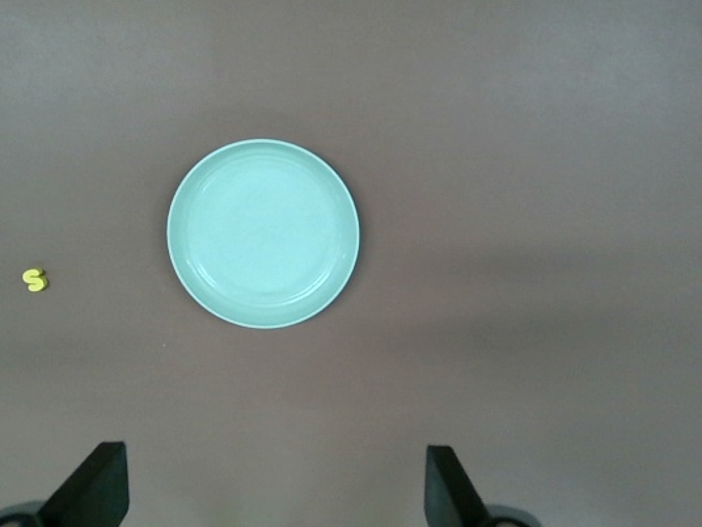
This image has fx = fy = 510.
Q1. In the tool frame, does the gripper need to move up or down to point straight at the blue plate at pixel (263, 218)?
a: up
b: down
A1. a

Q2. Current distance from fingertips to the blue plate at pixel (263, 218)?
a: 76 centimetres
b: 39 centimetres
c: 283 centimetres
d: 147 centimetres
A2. b

